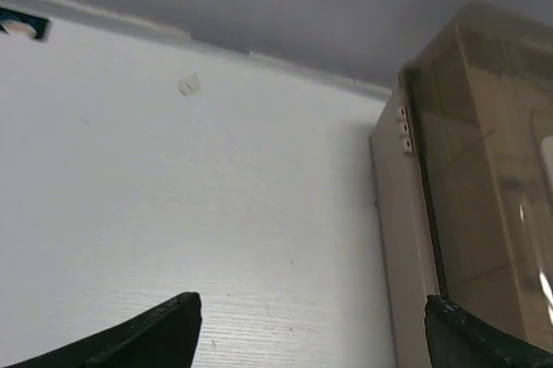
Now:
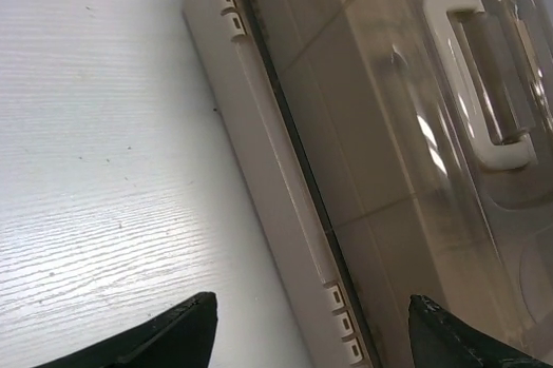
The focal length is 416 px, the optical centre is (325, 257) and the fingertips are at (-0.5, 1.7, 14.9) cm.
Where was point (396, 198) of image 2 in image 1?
[499, 265]
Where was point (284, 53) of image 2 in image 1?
[436, 164]
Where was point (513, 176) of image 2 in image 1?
out of view
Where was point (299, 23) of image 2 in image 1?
[450, 147]
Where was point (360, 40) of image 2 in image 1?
[492, 163]
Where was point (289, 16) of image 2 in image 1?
[445, 143]
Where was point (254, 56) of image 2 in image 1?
[415, 165]
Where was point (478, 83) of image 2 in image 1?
out of view
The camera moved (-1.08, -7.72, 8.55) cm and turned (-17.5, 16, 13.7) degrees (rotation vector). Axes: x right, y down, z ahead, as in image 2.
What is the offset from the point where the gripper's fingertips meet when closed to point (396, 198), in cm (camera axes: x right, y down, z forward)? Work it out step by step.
In image 1: (499, 265)
Lens distortion: small
With the camera's turn undone = (499, 265) rotated by (17.5, -16, -13.7) degrees = (362, 111)
Parallax in y = 111 - 198 = -87 px
Pixels from centre = 111 - 257 = -146 px
Depth = (focal length × move down - pixels from centre × move ahead) / parallax = (416 × (-7.72) - (-146) × 8.55) / (-87) = (-3211.52 - (-1248.3)) / (-87) = -1963.22 / (-87) = 22.6 cm
Right of the camera = (x - centre x) × depth / focal length = (396 - 325) × 22.6 / 416 = 3.9 cm
Down from the camera = (y - centre y) × depth / focal length = (198 - 257) × 22.6 / 416 = -3.2 cm
From the fingertips = (right, down, depth) - fingertips = (3.9, -3.2, 22.6) - (-0.5, 1.7, 14.9) = (4.4, -4.9, 7.7) cm
Would closing now pinch that exact spot? no
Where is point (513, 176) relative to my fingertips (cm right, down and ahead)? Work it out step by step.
In image 1: out of view, so can't triangulate
Estimated depth ≈ 25.0 cm
Right of the camera = (x - centre x) × depth / focal length = (513 - 325) × 25.0 / 416 = 11.3 cm
Down from the camera = (y - centre y) × depth / focal length = (176 - 257) × 25.0 / 416 = -4.9 cm
From the fingertips = (right, down, depth) - fingertips = (11.3, -4.9, 25.0) - (-0.5, 1.7, 14.9) = (11.8, -6.6, 10.1) cm
Would closing now pinch that exact spot? no
